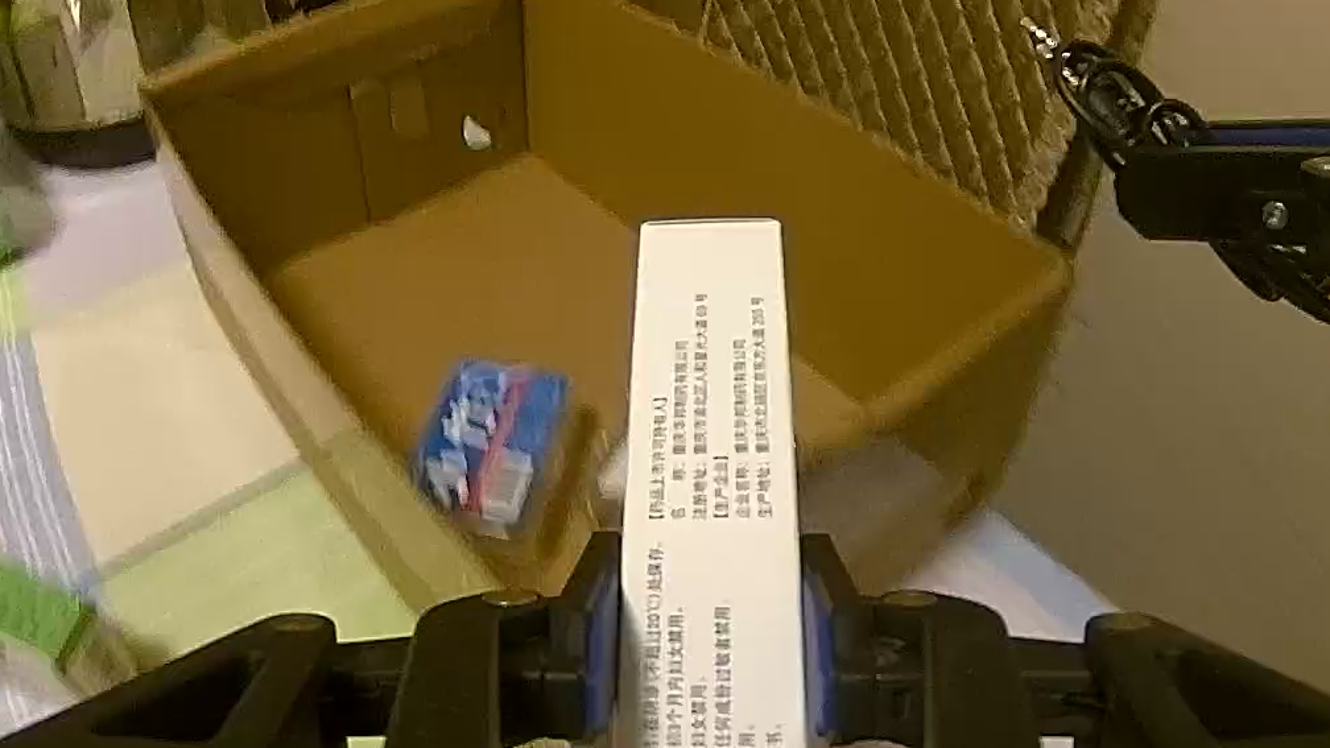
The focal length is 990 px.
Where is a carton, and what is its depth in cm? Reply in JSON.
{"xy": [715, 454], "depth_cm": 14.9}
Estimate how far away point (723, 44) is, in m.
0.967
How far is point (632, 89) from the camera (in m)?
0.459
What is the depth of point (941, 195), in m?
0.342
